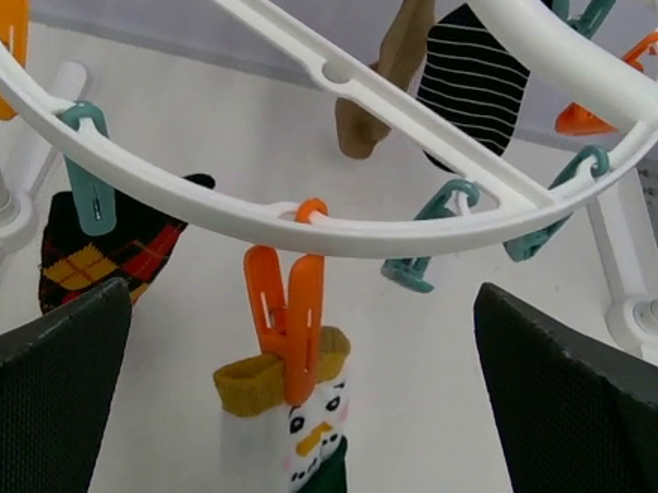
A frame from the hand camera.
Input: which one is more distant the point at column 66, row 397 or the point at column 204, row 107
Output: The point at column 204, row 107 lies farther out.
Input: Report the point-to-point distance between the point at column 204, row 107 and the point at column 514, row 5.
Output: Straight line: 44.6 centimeters.
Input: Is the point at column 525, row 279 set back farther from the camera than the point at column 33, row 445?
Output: yes
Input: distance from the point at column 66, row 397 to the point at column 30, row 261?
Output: Roughly 43.2 centimeters in a straight line.
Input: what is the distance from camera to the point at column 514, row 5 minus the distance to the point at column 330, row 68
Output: Just about 3.2 centimeters.
